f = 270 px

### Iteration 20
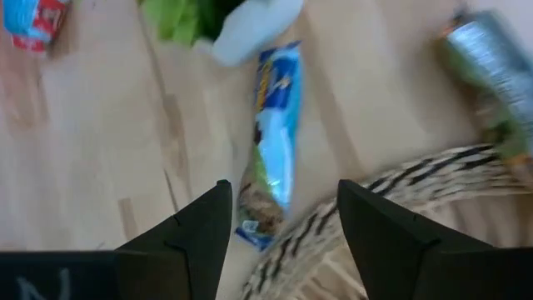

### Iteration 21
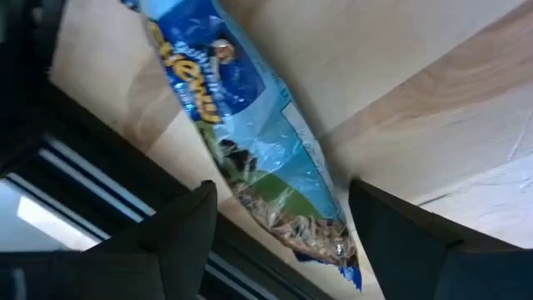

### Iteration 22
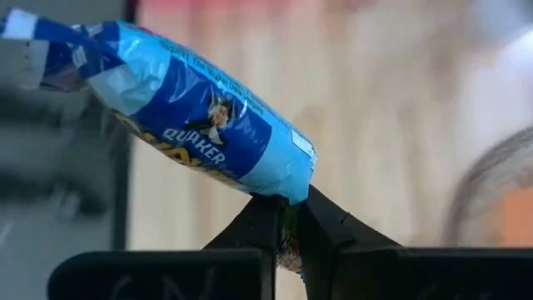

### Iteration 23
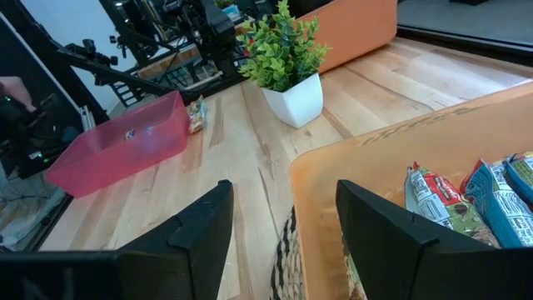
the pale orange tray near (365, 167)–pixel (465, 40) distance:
0.333 m
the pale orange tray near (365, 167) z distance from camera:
0.237 m
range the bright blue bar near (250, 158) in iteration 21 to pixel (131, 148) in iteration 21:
0.073 m
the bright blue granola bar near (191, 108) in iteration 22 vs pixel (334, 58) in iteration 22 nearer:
the bright blue granola bar near (191, 108) in iteration 22
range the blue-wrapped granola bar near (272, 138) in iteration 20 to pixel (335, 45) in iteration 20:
0.081 m
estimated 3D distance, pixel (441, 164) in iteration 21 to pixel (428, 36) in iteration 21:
0.042 m
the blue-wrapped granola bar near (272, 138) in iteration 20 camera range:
0.159 m
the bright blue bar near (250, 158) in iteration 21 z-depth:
0.082 m
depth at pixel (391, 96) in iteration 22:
0.320 m
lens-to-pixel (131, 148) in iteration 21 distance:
0.127 m
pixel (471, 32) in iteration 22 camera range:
0.333 m
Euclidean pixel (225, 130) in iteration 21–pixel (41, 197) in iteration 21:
0.135 m
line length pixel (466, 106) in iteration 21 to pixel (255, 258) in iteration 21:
0.115 m
